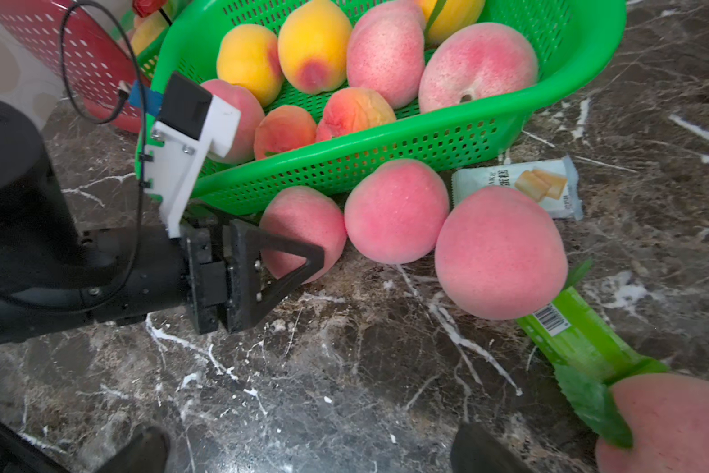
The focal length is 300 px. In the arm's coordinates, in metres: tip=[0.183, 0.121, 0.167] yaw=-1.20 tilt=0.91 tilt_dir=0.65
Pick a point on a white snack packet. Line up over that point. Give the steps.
White snack packet: at (546, 179)
Where the gripper would land: (384, 420)
Error right in the image ≈ 0.141 m
Error up in the image ≈ 0.162 m
Image right, in the arm's axes = (cos(yaw), sin(yaw)) = (cos(-1.20), sin(-1.20)) = (0.362, -0.932)
Image up, in the arm's axes = (-sin(yaw), cos(yaw)) = (0.932, 0.362)
Move = error right · image right + error up · image up = 0.141 · (0.362, -0.932) + 0.162 · (0.932, 0.362) = (0.202, -0.073) m
Goal = tip + move = (0.183, 0.121) + (0.202, -0.073) = (0.385, 0.048) m
Distance to move = √(0.202² + (-0.073)²) = 0.215 m
Lined up before the move (within 0.02 m)? 0.215 ≥ 0.02, so no
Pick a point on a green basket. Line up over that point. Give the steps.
Green basket: at (573, 30)
Where the gripper would land: (384, 420)
Error right in the image ≈ 0.151 m
Error up in the image ≈ 0.217 m
Image right, in the arm's axes = (cos(yaw), sin(yaw)) = (cos(-1.20), sin(-1.20)) = (0.362, -0.932)
Image up, in the arm's axes = (-sin(yaw), cos(yaw)) = (0.932, 0.362)
Move = error right · image right + error up · image up = 0.151 · (0.362, -0.932) + 0.217 · (0.932, 0.362) = (0.257, -0.062) m
Goal = tip + move = (0.183, 0.121) + (0.257, -0.062) = (0.440, 0.059) m
Distance to move = √(0.257² + (-0.062)²) = 0.264 m
Lined up before the move (within 0.02 m)? 0.264 ≥ 0.02, so no
